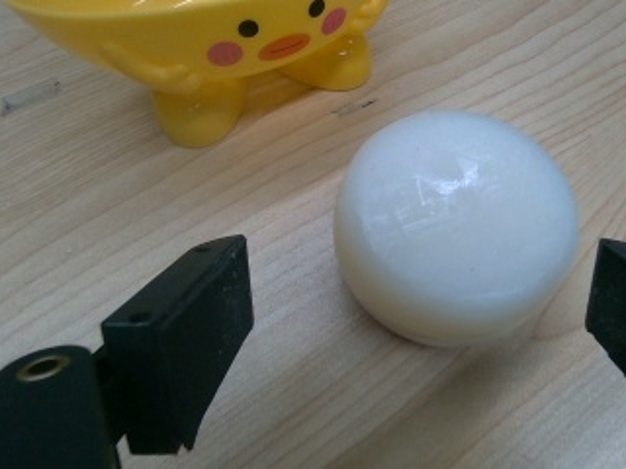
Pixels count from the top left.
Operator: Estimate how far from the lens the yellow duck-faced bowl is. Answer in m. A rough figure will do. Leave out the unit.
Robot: 0.12
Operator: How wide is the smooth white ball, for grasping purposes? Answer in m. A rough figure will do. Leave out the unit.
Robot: 0.06
